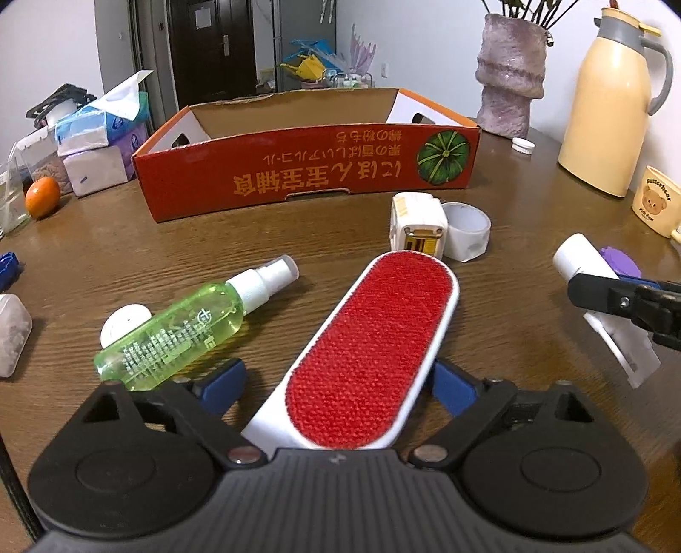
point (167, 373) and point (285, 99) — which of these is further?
point (285, 99)

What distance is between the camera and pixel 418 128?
0.835ft

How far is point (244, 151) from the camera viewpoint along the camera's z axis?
0.239 m

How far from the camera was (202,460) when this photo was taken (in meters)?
0.054

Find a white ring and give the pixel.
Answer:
[466, 232]

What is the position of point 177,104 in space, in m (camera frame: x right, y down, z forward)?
(-2.300, -2.553, 3.574)

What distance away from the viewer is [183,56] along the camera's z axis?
3149 mm

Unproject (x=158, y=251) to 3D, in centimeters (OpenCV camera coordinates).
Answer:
(-15.2, -2.7, 23.6)

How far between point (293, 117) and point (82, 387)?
0.434 metres

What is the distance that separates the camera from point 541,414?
0.070m

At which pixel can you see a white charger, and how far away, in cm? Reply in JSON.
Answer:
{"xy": [417, 226], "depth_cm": 19.0}

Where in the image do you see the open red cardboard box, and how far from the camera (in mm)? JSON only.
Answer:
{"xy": [307, 166], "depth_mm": 263}

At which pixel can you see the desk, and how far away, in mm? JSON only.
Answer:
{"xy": [128, 260], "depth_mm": 229}

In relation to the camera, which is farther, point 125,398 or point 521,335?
point 521,335

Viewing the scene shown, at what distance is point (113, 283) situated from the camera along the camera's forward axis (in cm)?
20.8

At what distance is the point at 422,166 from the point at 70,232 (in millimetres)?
402

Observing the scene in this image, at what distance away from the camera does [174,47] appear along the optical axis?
9.851 feet

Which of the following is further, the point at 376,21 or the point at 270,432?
the point at 376,21

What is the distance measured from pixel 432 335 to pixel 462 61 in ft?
3.934

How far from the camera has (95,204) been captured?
0.315 metres

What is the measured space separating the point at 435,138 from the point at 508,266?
135 millimetres

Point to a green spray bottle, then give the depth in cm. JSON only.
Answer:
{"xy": [187, 328], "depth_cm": 14.6}
